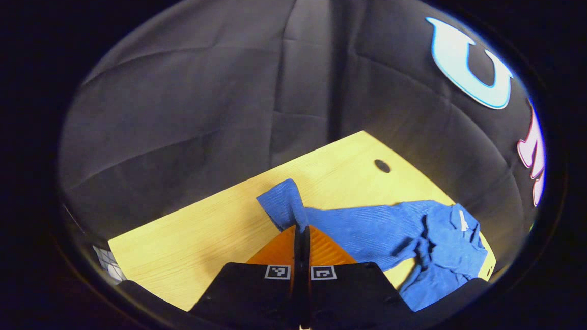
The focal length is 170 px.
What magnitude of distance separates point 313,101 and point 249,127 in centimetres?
27.6

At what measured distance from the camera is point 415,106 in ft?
1.153

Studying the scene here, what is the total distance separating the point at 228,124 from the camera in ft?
1.733

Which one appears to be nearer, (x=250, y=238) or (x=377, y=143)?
(x=250, y=238)

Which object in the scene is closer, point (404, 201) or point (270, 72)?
point (404, 201)

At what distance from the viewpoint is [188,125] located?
1.446 feet

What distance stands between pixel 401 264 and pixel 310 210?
19.9 centimetres

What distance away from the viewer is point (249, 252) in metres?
0.181

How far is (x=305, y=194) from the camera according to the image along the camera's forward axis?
10.47 inches

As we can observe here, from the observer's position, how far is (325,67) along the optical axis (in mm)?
499

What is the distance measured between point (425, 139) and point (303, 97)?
470 millimetres

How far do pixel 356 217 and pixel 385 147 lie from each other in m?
0.345

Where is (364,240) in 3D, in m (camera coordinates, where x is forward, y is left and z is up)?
(0.219, -0.113, -0.139)

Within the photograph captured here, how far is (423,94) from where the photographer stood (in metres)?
0.314

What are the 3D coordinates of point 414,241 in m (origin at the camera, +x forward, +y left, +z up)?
(0.206, -0.221, -0.158)

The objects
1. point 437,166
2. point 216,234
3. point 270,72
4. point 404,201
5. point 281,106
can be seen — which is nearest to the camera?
point 216,234

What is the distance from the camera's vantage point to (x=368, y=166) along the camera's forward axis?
1.186 feet

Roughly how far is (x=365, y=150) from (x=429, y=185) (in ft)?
0.847

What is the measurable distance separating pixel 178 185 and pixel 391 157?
2.528 ft

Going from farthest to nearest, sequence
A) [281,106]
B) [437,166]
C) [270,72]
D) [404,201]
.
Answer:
[281,106] → [270,72] → [437,166] → [404,201]

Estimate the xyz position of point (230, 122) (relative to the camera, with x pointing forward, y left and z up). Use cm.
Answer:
(52.7, 22.3, 17.2)

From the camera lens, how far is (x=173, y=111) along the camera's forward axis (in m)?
0.379

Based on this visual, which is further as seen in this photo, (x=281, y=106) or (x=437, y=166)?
(x=281, y=106)
